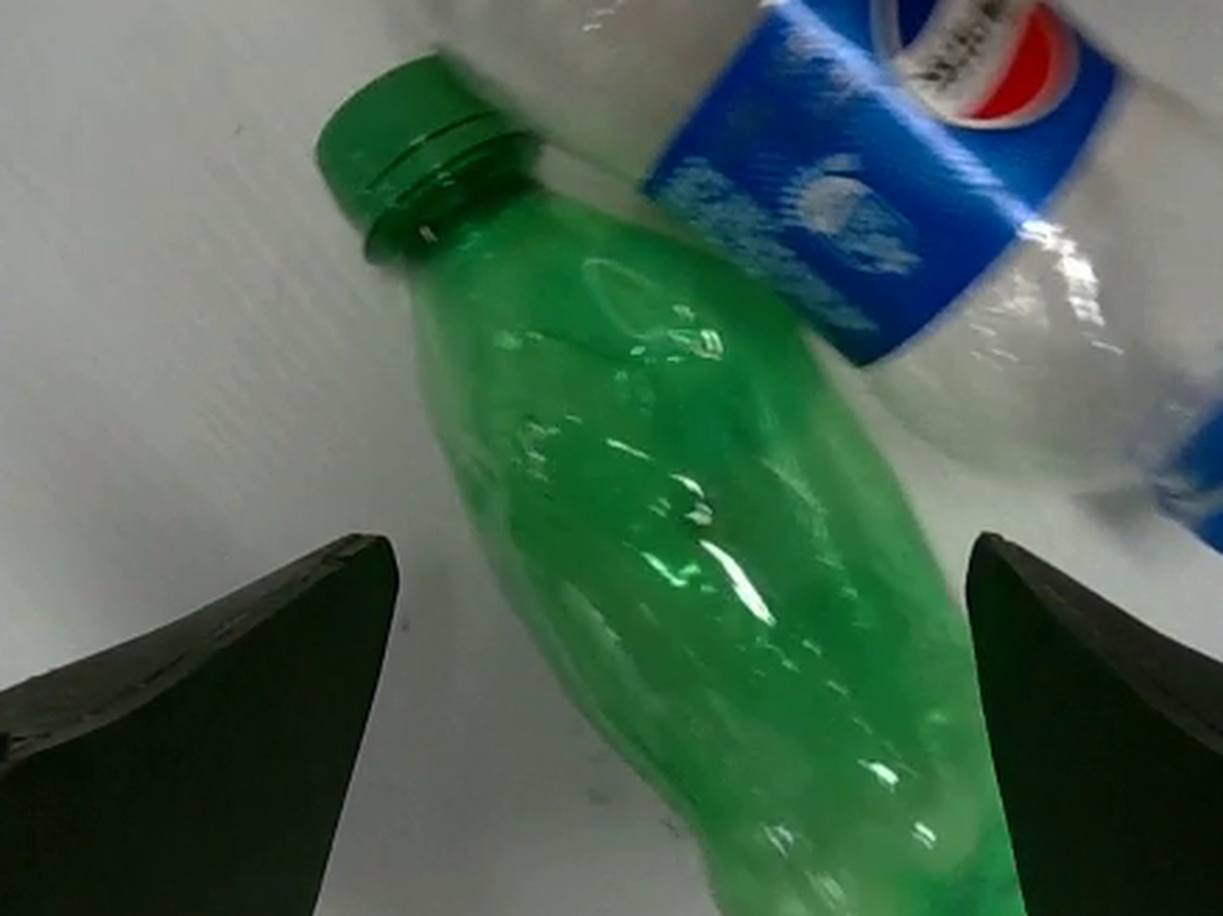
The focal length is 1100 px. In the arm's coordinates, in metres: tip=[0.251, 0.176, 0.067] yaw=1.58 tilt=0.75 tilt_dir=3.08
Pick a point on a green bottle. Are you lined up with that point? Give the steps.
Green bottle: at (665, 565)
Spot straight below the gripper: (674, 528)
Gap right in the picture ≈ -0.001 m
Gap up in the picture ≈ -0.006 m
Picture right, in the arm's axes = (cos(yaw), sin(yaw)) = (cos(1.58), sin(1.58)) = (-0.009, 1.000)
Picture up, in the arm's axes = (-sin(yaw), cos(yaw)) = (-1.000, -0.009)
Move = gap right × picture right + gap up × picture up = -0.001 × (-0.009, 1.000) + (-0.006) × (-1.000, -0.009) = (0.006, -0.001) m
Goal = tip + move = (0.251, 0.176) + (0.006, -0.001) = (0.257, 0.175) m
Length of the move = √(0.006² + (-0.001)²) = 0.006 m
Lined up (within 0.02 m)? 0.006 < 0.02, so yes
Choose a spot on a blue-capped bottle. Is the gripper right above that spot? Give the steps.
Blue-capped bottle: at (869, 174)
Spot straight below the gripper: (674, 528)
Gap right in the picture ≈ 0.022 m
Gap up in the picture ≈ 0.051 m
Picture right, in the arm's axes = (cos(yaw), sin(yaw)) = (cos(1.58), sin(1.58)) = (-0.009, 1.000)
Picture up, in the arm's axes = (-sin(yaw), cos(yaw)) = (-1.000, -0.009)
Move = gap right × picture right + gap up × picture up = 0.022 × (-0.009, 1.000) + 0.051 × (-1.000, -0.009) = (-0.051, 0.022) m
Goal = tip + move = (0.251, 0.176) + (-0.051, 0.022) = (0.200, 0.198) m
Length of the move = √((-0.051)² + 0.022²) = 0.056 m
Lined up (within 0.02 m)? 0.056 ≥ 0.02, so no
